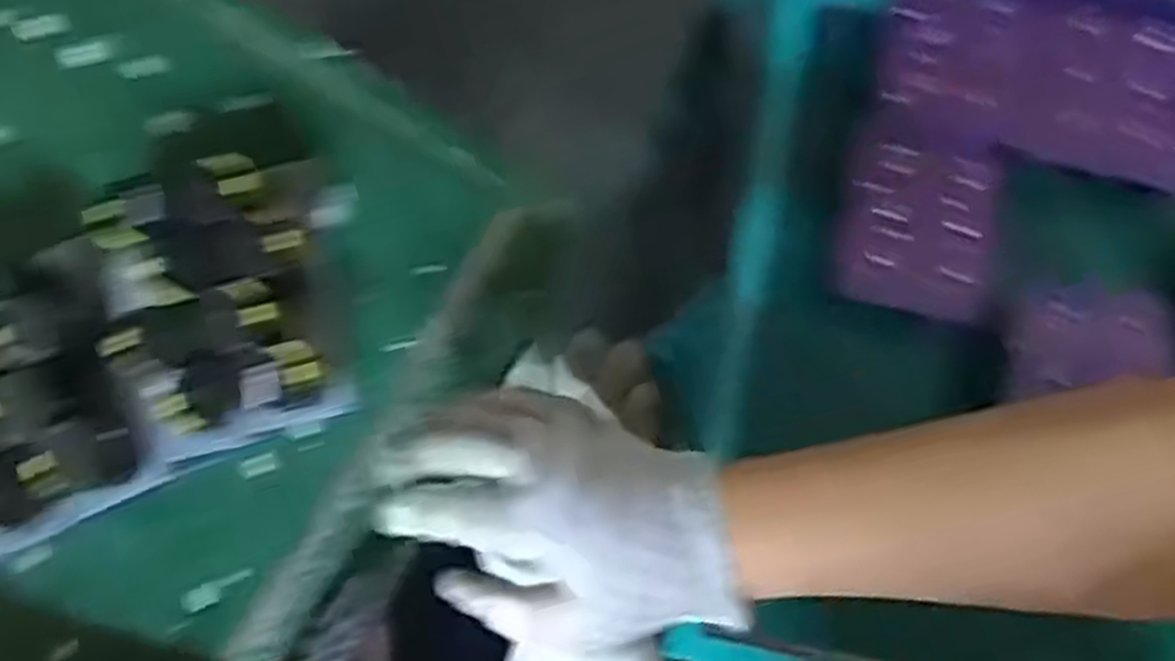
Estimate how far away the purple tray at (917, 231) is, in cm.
72.6
